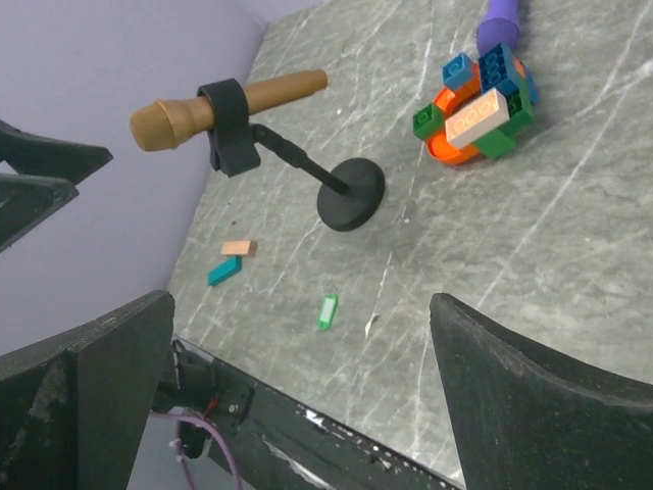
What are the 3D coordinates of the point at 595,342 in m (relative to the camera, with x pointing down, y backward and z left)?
(0.084, -0.385, -0.232)

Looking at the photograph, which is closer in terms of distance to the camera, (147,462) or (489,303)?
(489,303)

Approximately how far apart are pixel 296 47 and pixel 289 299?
0.529m

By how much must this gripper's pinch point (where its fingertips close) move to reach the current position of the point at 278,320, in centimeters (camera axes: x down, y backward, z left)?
(9.1, -49.7, 6.2)

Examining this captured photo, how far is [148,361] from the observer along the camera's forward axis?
0.126 meters

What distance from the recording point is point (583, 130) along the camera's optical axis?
45.4cm

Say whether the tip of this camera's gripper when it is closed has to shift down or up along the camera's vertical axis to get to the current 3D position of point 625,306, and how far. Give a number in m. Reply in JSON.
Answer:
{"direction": "down", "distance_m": 0.034}

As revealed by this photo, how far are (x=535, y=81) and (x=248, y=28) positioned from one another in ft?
2.376

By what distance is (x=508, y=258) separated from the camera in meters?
0.459

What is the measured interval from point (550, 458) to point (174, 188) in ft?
3.048

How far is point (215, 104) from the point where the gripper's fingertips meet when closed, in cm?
35.2

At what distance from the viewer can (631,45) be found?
0.452 m

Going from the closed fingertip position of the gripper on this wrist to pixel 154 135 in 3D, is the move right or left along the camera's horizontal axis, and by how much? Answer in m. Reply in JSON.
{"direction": "left", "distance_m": 0.155}

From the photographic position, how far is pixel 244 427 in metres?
0.611

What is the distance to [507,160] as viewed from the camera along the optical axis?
19.54 inches

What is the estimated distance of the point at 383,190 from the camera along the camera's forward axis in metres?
0.599

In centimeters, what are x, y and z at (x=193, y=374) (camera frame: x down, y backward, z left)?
(18.9, -64.4, 19.6)

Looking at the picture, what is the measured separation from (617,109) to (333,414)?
1.469 feet

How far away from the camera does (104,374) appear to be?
100 mm

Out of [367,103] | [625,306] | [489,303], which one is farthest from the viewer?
[367,103]

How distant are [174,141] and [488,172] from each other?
0.343m

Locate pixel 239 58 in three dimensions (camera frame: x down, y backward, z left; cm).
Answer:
(-42.5, -100.0, 20.0)

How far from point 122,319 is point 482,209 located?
450 mm

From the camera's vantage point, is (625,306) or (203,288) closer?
(625,306)

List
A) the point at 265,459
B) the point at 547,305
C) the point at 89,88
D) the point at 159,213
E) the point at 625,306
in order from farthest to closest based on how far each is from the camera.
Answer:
the point at 159,213
the point at 89,88
the point at 265,459
the point at 547,305
the point at 625,306

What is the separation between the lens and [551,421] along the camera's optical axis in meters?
0.073
